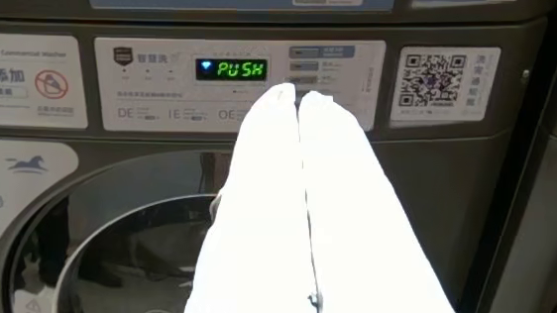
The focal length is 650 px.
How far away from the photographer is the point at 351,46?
0.64 metres

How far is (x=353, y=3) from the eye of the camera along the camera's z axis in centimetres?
60.9

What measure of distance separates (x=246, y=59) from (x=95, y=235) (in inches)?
11.77

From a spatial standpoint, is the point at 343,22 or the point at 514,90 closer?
the point at 343,22

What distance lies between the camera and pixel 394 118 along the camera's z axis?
0.69 m

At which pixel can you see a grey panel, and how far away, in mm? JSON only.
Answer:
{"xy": [237, 79], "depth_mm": 646}

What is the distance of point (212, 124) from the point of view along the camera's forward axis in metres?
0.67

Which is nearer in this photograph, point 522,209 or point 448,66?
point 448,66

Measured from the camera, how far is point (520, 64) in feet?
2.24

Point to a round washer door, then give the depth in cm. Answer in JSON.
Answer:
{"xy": [98, 287], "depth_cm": 82.9}

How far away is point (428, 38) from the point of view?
0.65 m

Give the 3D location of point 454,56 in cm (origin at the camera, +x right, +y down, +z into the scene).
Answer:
(17.5, -10.0, 66.2)

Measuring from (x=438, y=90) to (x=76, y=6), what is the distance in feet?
1.21

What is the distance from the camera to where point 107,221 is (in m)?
0.76

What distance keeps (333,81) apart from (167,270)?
33.6 cm

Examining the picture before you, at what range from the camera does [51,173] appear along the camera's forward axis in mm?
701

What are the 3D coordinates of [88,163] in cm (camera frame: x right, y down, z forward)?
(-20.6, 0.8, 69.6)

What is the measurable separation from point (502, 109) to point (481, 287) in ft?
1.00
